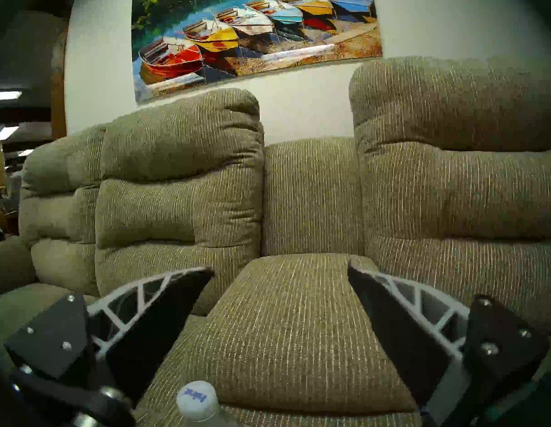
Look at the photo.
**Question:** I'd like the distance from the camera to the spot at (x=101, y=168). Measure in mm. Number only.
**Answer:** 695

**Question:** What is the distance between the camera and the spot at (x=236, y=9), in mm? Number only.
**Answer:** 844

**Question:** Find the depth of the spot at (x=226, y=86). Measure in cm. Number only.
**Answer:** 95.2

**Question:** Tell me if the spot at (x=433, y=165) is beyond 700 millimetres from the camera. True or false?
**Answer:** false

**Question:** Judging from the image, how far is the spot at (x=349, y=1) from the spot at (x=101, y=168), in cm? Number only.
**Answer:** 115.5

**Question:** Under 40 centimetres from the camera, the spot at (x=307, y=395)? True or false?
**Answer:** true

